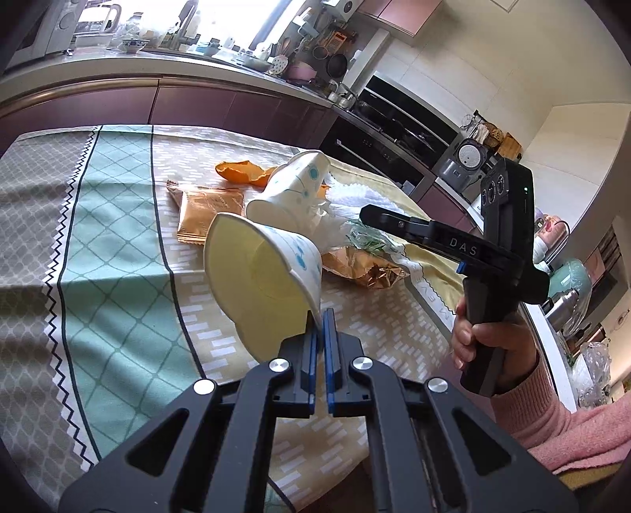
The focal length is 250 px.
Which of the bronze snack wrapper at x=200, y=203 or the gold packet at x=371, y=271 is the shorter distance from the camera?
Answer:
bronze snack wrapper
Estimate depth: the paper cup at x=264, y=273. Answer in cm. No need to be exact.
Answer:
14
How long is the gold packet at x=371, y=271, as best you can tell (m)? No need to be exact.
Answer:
0.08
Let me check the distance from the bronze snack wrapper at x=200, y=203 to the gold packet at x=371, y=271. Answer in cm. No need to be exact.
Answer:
17
